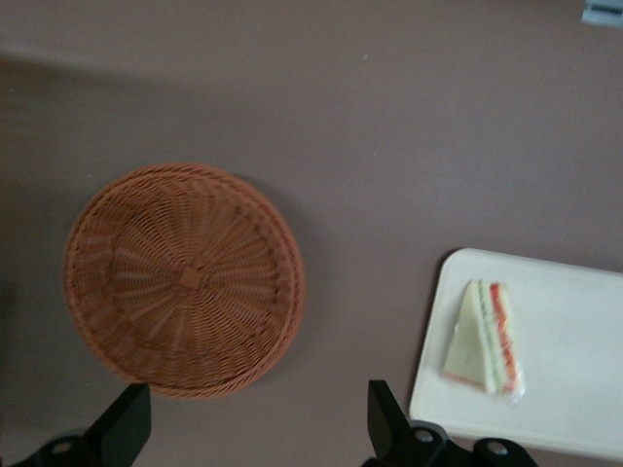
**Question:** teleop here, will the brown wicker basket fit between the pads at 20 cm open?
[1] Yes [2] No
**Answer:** [2] No

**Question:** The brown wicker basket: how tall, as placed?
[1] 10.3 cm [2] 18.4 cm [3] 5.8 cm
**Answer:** [3] 5.8 cm

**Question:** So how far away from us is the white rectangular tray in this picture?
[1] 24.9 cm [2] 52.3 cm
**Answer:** [2] 52.3 cm

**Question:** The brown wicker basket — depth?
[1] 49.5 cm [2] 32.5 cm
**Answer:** [1] 49.5 cm

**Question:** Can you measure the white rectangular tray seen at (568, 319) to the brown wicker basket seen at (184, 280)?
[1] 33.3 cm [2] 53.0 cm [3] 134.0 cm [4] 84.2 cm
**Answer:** [2] 53.0 cm

